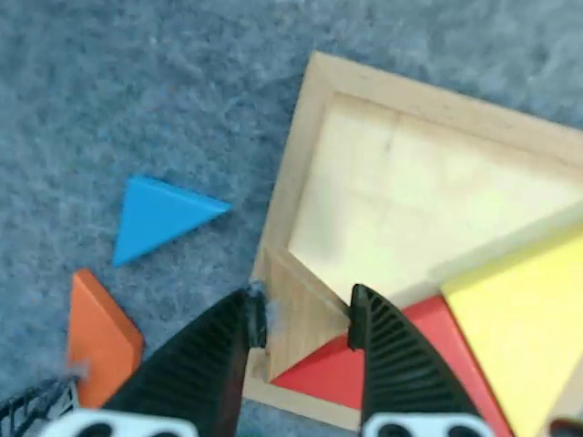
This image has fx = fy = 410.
From where the picture was taken, the large red triangle located at (339, 373) is about 142 mm away.
From the yellow triangle located at (519, 338) to the large red triangle located at (339, 373) it is 60 mm.
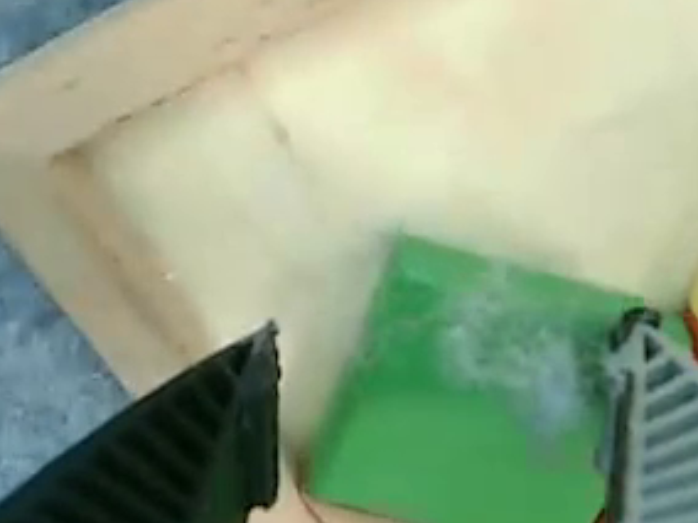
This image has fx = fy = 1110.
From where the picture was taken, the green square located at (465, 403) is about 130 mm away.
From the green square located at (465, 403) to pixel (151, 241) it is 41 mm.
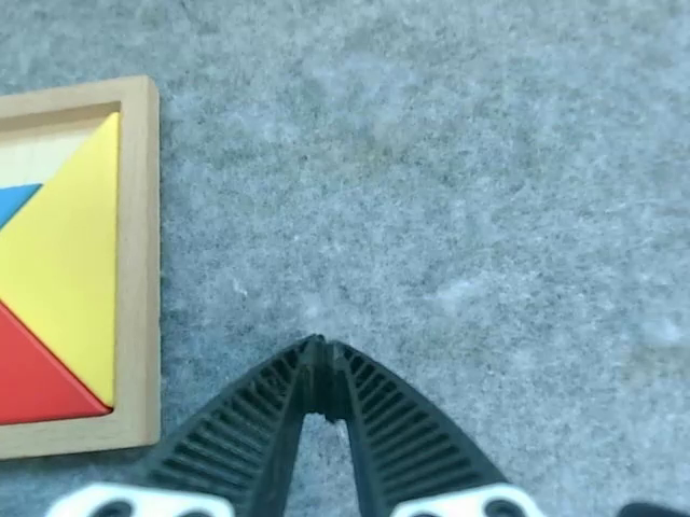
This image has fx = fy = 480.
From where the picture was taken, the tray located at (137, 269) is about 149 mm away.
From the tray located at (137, 269) to pixel (445, 222) it is 96 mm.
